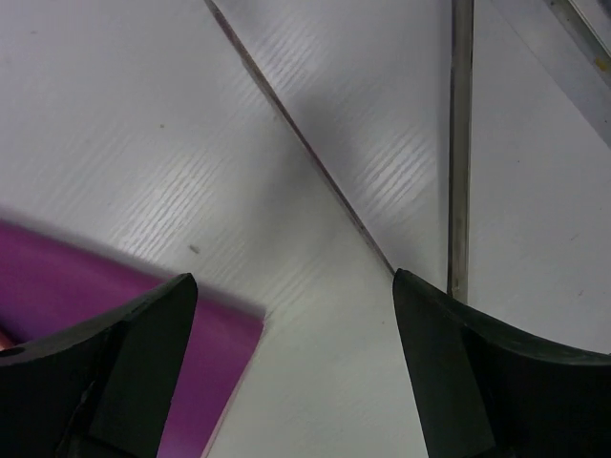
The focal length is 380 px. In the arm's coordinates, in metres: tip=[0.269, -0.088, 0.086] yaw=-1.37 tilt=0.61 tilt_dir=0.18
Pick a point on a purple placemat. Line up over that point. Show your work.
Purple placemat: at (57, 277)
Where the gripper would land: (296, 235)
Error right in the picture ~ -0.132 m
Error up in the picture ~ -0.019 m
Picture right, in the arm's axes = (cos(yaw), sin(yaw)) = (cos(-1.37), sin(-1.37)) = (0.199, -0.980)
Picture up, in the arm's axes = (-sin(yaw), cos(yaw)) = (0.980, 0.199)
Move = error right * picture right + error up * picture up = -0.132 * (0.199, -0.980) + (-0.019) * (0.980, 0.199) = (-0.045, 0.126) m
Target = tip + move = (0.269, -0.088) + (-0.045, 0.126) = (0.224, 0.038) m
Distance to move = sqrt((-0.045)**2 + 0.126**2) = 0.134 m
Lined up already (within 0.02 m)? 0.134 >= 0.02, so no
